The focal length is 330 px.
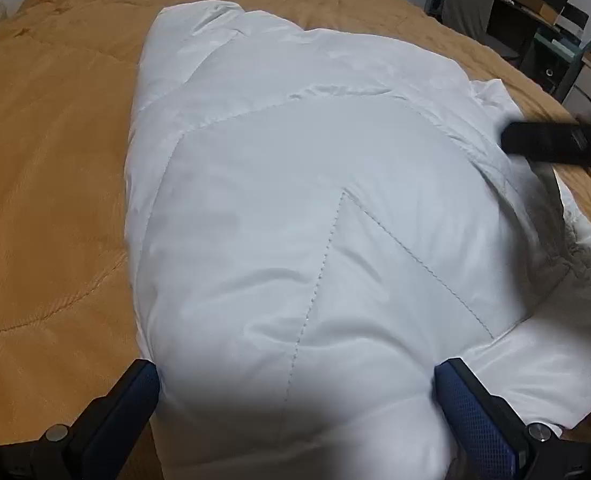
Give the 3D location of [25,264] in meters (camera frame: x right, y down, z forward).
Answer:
(-0.225, 0.015, 0.209)

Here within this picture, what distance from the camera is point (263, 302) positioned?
0.11 metres

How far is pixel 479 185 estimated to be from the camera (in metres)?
0.17

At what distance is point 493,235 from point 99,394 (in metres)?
0.25

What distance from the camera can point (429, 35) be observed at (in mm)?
846

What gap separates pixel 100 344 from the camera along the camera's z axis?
183mm

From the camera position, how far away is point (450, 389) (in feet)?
0.33

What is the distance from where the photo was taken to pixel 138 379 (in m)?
0.09

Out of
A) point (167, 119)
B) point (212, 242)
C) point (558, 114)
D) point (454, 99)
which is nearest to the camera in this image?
point (212, 242)

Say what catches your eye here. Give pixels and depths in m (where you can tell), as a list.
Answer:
- white quilted jacket (304,240): 0.125 m
- bed (9,228)

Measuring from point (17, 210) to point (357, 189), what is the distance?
0.32 meters

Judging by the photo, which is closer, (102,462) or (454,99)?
(102,462)

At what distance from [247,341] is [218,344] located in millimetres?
11

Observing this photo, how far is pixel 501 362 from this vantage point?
131 mm

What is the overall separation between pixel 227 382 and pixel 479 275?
4.90 inches

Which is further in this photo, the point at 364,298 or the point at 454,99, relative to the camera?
the point at 454,99

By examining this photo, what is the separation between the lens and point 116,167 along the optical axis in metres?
0.29

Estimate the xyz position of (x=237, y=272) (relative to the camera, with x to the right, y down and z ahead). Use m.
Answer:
(-0.021, 0.012, 0.120)
